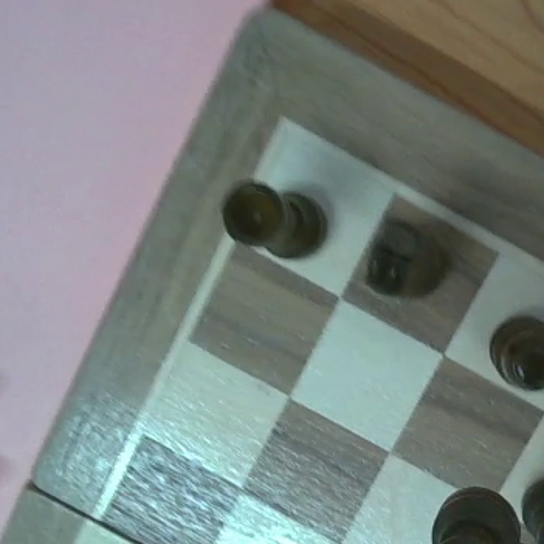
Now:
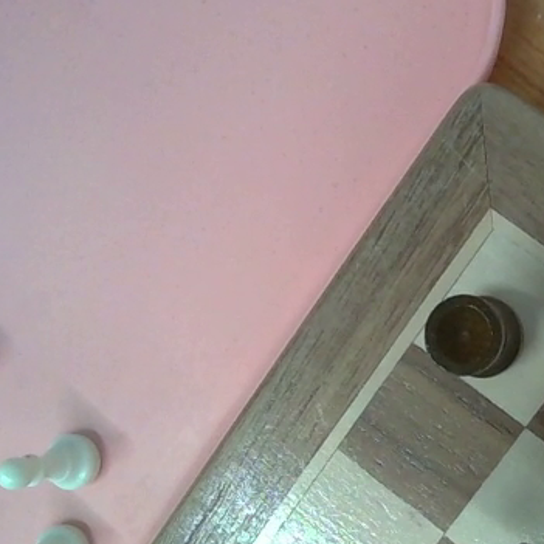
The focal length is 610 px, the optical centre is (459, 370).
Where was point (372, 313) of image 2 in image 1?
[197, 220]
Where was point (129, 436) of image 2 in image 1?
[5, 371]
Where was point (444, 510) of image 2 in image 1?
[285, 377]
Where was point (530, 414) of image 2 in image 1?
[342, 286]
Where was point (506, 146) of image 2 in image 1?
[286, 61]
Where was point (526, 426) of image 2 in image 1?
[340, 297]
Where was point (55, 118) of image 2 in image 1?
out of view
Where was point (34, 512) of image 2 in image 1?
out of view
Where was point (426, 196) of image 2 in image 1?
[227, 112]
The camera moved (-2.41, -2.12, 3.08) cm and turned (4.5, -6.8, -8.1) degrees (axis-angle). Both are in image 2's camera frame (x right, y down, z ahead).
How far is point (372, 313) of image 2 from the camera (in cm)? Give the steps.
Same point in image 1: (197, 220)
Lens distortion: small
Without the rotation = (197, 220) rotated by (-4.5, 6.8, 8.1) degrees = (301, 246)
Shift in x = 301 - 372 = -71 px
Pixels from centre = 301 - 459 = -158 px
Depth = (focal length * move right - pixels from centre * move ahead) / shift = (610 * (-2.41) - (-158) * 3.08) / (-71) = (-1470.1 - (-486.64)) / (-71) = -983.46 / (-71) = 13.9 cm
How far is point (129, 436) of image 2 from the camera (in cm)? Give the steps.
Same point in image 1: (5, 371)
Lens distortion: too large to triangulate
Estimated depth ≈ 17.1 cm
